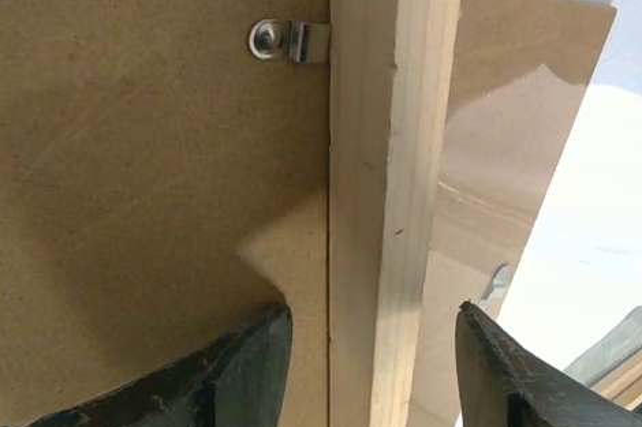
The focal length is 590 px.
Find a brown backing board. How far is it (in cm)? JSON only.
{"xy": [73, 163], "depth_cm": 10.1}
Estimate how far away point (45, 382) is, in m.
0.12
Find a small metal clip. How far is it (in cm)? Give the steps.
Position in the image: (294, 40)
Edge pixels: (249, 38), (327, 44)
Span in pixels = sqrt((327 - 249)**2 + (44 - 38)**2) = 78 px
Real span ~ 1.6 cm
Depth = focal length * real span / span in pixels = 590 * 1.6 / 78 = 12.1 cm
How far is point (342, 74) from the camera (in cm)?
11.8
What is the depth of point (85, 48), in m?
0.09
